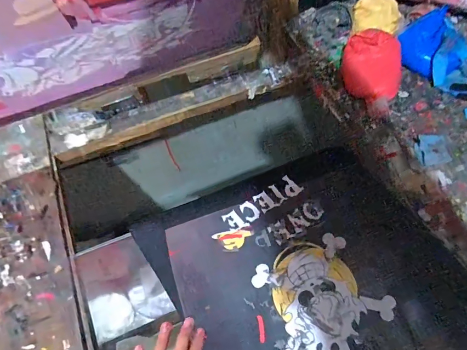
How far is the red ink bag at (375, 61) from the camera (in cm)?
59.0
